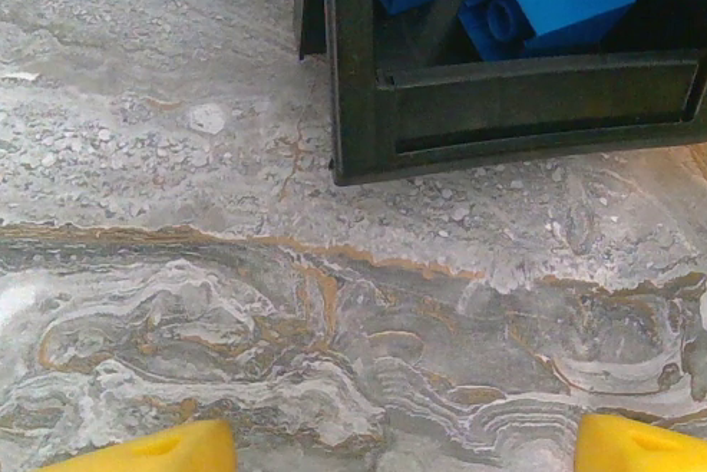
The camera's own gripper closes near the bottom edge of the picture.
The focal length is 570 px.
[INFO] TCP approach offset of the black rectangular plastic bin near x=529, y=108 (centimeters): 8.2
[INFO] side offset from the jaws to the black rectangular plastic bin near x=529, y=108 (centimeters): 3.4 right
